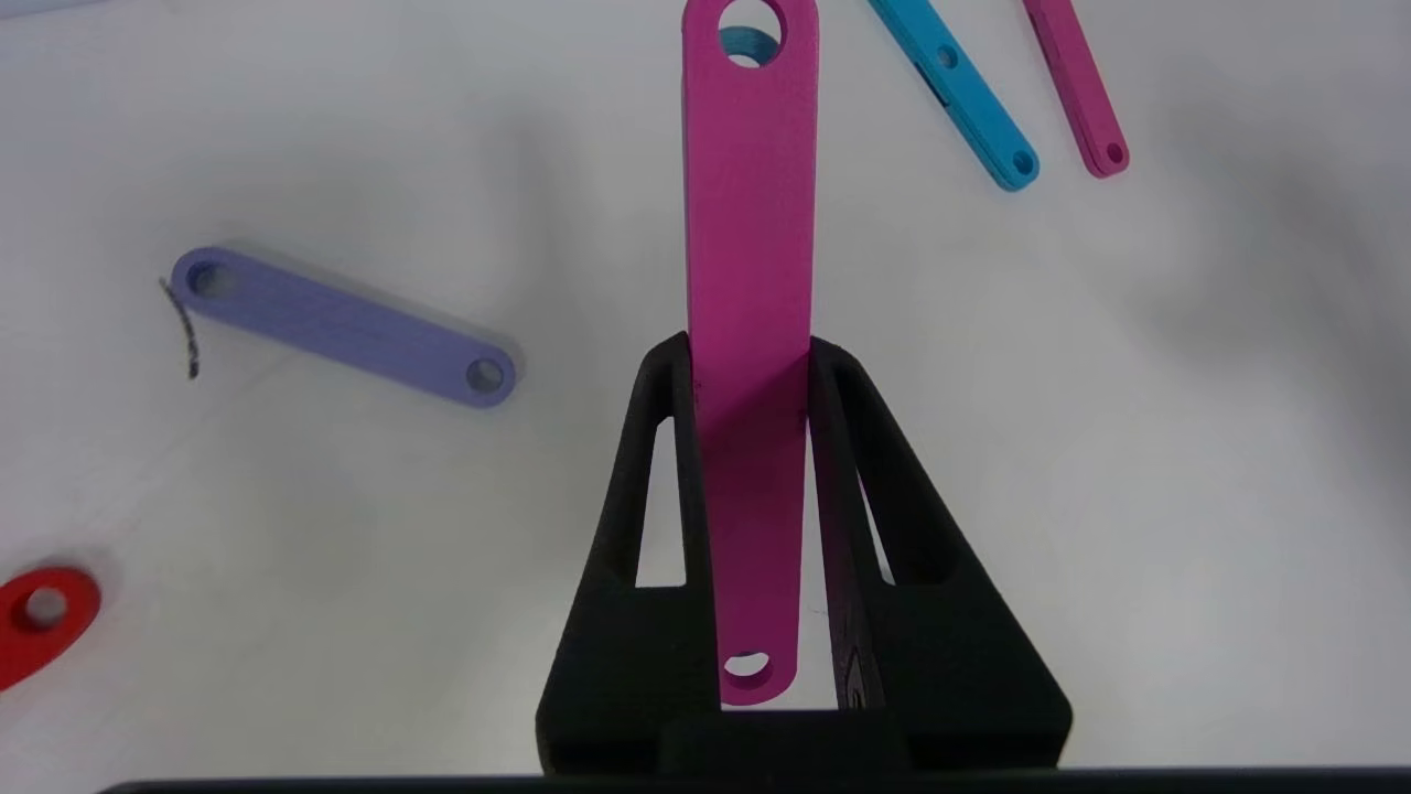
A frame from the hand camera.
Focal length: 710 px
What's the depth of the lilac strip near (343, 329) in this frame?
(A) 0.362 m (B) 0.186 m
B
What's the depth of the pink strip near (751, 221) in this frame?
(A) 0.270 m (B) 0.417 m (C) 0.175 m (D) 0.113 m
D
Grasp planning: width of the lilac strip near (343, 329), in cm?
1.7 cm
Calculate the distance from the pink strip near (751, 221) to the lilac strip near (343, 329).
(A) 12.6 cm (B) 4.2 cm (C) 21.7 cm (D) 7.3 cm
A
